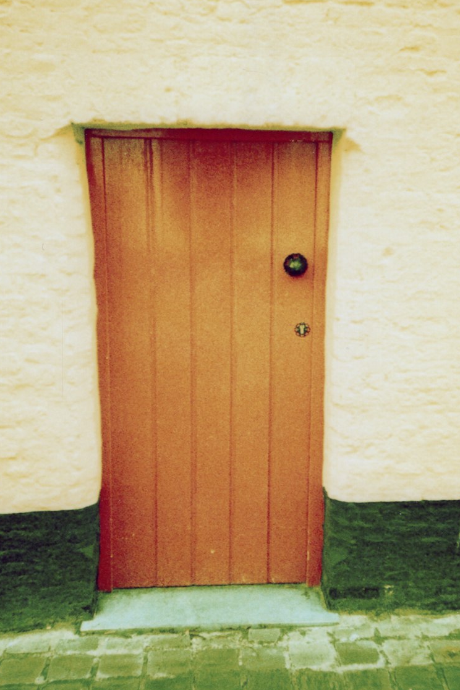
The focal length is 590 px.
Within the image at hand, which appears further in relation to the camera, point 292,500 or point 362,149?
point 292,500

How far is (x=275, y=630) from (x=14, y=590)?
126 centimetres

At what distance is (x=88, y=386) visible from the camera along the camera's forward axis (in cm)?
279

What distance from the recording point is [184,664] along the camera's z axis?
2710 mm

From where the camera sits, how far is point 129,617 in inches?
117

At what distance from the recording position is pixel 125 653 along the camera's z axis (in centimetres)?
279

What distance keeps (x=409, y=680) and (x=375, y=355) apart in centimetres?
143

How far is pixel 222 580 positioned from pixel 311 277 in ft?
5.46

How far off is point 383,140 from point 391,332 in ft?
2.83

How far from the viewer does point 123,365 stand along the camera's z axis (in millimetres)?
2942

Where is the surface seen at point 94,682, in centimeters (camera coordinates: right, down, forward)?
(-58, 145, 262)

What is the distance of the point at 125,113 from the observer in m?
2.50

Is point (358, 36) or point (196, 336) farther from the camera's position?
point (196, 336)

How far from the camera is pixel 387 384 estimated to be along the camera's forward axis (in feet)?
9.14

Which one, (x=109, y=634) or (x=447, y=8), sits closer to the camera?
(x=447, y=8)

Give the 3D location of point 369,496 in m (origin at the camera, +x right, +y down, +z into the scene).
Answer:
(0.69, 0.74, 2.91)

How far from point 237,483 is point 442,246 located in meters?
1.55

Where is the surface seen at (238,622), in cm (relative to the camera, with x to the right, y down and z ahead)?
(5, 135, 294)

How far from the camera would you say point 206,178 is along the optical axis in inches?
109

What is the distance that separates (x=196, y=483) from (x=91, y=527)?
1.79 feet

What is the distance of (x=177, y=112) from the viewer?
2.51 m
